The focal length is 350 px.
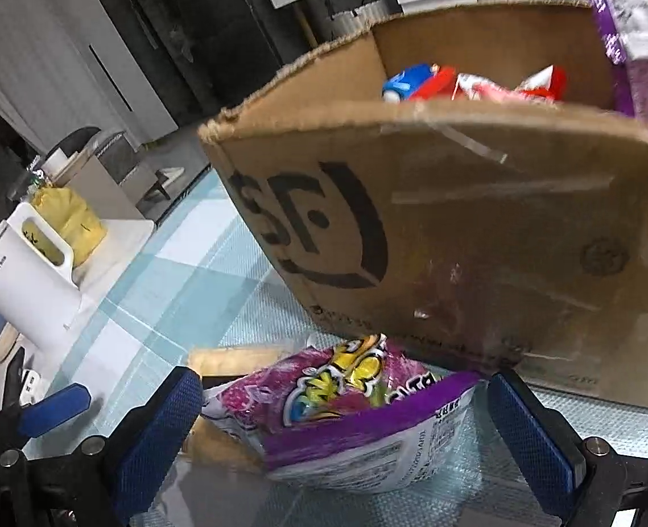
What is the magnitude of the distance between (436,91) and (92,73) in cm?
397.9

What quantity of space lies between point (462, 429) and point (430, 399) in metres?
0.04

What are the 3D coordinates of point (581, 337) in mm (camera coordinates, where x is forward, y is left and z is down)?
(75, -71, 20)

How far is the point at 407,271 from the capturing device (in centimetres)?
9.6

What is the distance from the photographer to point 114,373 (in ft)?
0.77

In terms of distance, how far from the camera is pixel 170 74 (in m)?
2.47

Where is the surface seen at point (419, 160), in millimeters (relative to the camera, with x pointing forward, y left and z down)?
(66, -19, -21)

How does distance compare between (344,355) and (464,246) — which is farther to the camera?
(344,355)

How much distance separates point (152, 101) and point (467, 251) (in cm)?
352.6

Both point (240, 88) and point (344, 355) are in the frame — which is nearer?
point (344, 355)

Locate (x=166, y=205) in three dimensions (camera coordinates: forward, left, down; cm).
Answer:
(187.1, 92.2, -34.3)

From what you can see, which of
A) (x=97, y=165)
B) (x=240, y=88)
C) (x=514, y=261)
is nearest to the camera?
(x=514, y=261)

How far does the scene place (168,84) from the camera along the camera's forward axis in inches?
101.34

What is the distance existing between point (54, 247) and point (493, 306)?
2.656ft

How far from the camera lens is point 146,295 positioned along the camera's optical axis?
290 millimetres

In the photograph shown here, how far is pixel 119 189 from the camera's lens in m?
1.23

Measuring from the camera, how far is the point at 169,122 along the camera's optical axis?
9.569 feet

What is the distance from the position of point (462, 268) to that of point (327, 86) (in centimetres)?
12.0

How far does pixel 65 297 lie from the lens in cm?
56.6

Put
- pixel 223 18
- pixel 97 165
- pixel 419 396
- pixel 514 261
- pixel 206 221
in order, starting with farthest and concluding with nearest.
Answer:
pixel 223 18 > pixel 97 165 > pixel 206 221 > pixel 419 396 > pixel 514 261

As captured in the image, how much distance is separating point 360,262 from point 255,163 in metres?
0.04

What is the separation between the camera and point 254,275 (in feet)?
0.79
